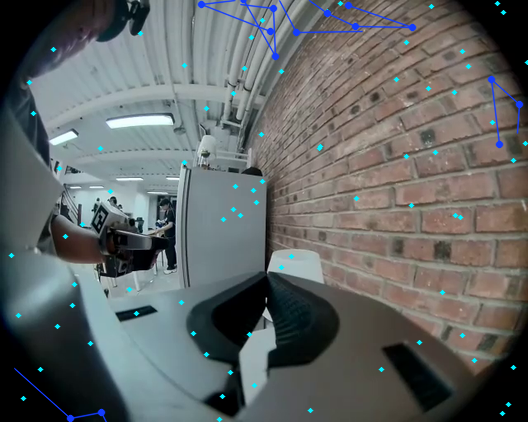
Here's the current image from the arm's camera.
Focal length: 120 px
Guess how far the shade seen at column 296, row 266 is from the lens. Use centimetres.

30.2 cm

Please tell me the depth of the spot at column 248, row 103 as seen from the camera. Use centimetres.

113.7 cm

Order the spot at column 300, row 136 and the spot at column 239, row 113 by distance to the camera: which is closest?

The spot at column 300, row 136

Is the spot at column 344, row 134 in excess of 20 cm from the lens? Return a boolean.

True

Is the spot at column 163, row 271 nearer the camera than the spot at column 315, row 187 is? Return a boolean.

False

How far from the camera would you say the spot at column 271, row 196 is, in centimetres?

94.5 cm

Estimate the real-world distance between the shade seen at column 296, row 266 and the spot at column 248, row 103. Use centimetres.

162.3 cm

